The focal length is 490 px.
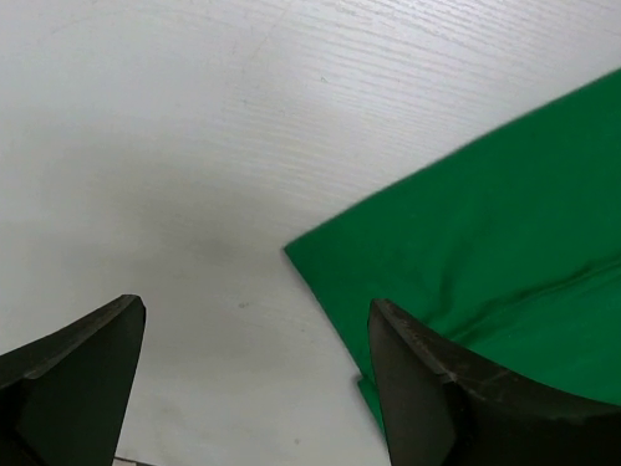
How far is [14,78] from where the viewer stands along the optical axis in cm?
23.2

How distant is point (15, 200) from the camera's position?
0.821 ft

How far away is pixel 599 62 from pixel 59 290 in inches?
12.10

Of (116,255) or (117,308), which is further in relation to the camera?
(116,255)

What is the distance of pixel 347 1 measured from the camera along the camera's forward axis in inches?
9.18

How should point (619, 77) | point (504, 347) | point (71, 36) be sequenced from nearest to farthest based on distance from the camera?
point (71, 36)
point (619, 77)
point (504, 347)

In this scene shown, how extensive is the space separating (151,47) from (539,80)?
0.624 feet

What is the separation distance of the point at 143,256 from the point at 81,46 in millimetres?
111

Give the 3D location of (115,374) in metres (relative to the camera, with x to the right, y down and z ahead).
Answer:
(-0.050, 0.036, 0.119)

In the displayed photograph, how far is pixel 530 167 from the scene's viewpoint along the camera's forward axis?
263 mm

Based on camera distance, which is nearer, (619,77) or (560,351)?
(619,77)

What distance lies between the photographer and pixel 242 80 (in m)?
0.240

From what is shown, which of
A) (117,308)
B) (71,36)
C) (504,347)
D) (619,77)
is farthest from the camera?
(504,347)

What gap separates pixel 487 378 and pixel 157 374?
9.75 inches

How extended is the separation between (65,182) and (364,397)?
0.216 m

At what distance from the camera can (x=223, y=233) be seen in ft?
0.868

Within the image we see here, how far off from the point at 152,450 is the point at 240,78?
241 mm

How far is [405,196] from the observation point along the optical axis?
0.866 feet

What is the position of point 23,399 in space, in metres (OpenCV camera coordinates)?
(-0.047, 0.028, 0.075)

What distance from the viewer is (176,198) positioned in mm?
256

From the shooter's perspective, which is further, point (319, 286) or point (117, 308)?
point (319, 286)

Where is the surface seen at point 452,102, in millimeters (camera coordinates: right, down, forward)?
(70, -65, 251)

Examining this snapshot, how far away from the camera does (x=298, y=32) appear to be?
236mm
